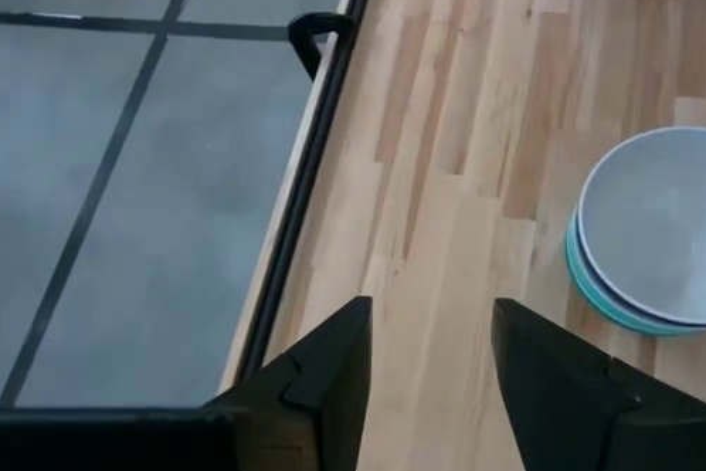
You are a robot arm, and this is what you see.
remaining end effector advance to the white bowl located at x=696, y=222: 10 in
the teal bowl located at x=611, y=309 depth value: 15 in
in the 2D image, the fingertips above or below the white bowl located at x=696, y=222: below
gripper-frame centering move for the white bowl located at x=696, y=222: right: 9 in; down: 2 in
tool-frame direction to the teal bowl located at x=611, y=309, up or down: down
